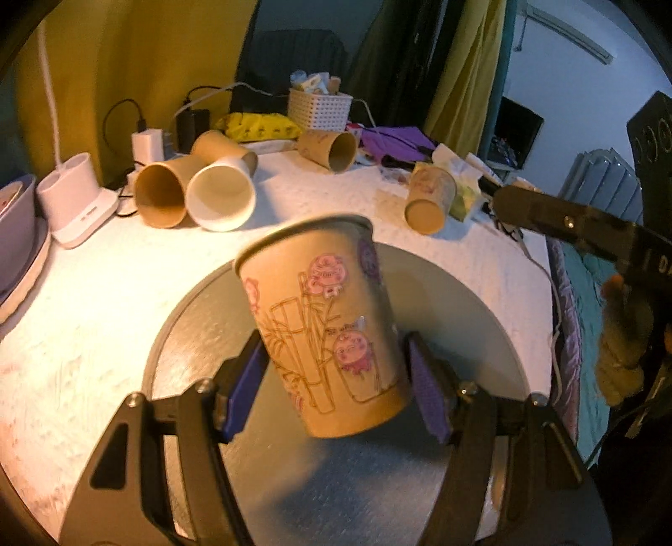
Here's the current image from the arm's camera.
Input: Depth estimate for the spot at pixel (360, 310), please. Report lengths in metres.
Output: roughly 0.091 m
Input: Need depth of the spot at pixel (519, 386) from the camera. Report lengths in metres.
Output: roughly 0.175 m
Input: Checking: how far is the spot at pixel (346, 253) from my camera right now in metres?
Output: roughly 0.095 m
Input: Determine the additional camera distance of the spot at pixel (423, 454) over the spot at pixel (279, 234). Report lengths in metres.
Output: roughly 0.038 m
